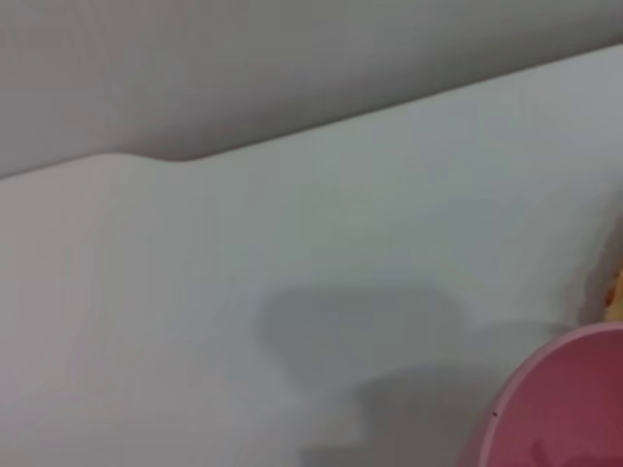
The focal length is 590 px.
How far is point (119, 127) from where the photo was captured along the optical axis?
13.91 inches

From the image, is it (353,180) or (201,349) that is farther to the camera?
(353,180)

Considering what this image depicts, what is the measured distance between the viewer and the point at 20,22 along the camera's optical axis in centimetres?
28.0

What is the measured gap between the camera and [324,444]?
0.902ft

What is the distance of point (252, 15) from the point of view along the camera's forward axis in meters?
0.317

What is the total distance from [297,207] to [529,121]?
6.09 inches

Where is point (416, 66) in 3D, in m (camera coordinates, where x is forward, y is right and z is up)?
(0.389, 0.073, 0.111)

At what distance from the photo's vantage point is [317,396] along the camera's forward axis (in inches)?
11.26

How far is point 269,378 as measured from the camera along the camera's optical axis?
11.49 inches

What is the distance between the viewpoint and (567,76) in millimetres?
388

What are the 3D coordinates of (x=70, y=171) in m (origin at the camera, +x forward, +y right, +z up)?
(0.361, -0.141, 0.039)

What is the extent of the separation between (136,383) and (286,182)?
0.459 feet

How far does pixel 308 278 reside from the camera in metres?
0.318

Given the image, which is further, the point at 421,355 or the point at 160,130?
the point at 160,130

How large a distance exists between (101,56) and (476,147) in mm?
218

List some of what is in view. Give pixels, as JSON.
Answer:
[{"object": "pink bowl", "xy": [565, 399]}]

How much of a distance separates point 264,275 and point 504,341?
12.7 cm

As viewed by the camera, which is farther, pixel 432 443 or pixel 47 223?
pixel 47 223
